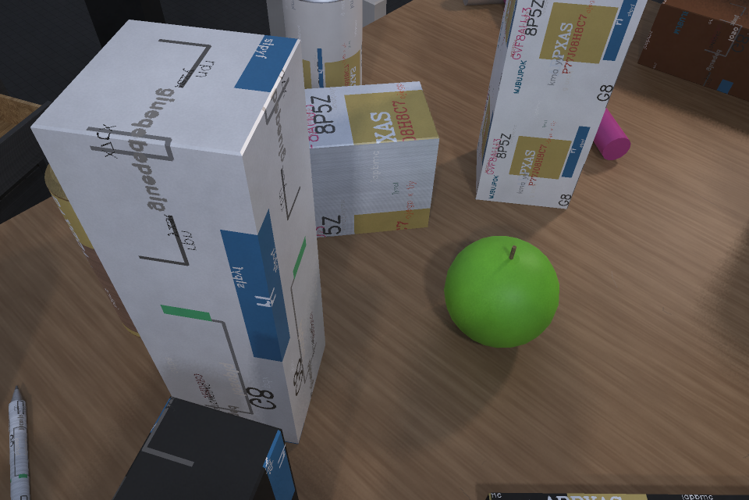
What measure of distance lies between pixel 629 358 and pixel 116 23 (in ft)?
6.550

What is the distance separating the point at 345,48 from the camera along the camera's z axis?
485 millimetres

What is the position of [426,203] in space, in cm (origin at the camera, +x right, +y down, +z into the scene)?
(3.9, -3.5, 43.6)

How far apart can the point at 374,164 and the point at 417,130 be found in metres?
0.037

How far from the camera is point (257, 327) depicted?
0.818ft

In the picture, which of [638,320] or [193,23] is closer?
[638,320]

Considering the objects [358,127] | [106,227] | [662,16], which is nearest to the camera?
[106,227]

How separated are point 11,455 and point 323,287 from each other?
0.687 feet

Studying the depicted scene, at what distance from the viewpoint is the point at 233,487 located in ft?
0.521

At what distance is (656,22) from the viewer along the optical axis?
583 mm

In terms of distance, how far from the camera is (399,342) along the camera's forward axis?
1.274 ft

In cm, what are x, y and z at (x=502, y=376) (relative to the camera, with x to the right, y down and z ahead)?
(8.2, 8.1, 37.3)

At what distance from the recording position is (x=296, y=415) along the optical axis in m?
0.320

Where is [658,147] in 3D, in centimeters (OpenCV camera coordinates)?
(25.8, -9.3, 52.8)

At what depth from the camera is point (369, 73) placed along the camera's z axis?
596 millimetres

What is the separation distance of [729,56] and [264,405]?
0.547 m

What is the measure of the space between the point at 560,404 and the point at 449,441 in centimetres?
7.5

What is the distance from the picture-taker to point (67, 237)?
17.42 inches

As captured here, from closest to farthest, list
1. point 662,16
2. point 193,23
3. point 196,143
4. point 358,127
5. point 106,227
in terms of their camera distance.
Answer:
point 196,143 < point 106,227 < point 358,127 < point 662,16 < point 193,23

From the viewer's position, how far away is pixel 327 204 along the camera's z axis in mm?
421

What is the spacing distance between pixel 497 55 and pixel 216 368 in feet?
0.999

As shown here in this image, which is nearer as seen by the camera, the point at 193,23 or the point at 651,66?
the point at 651,66
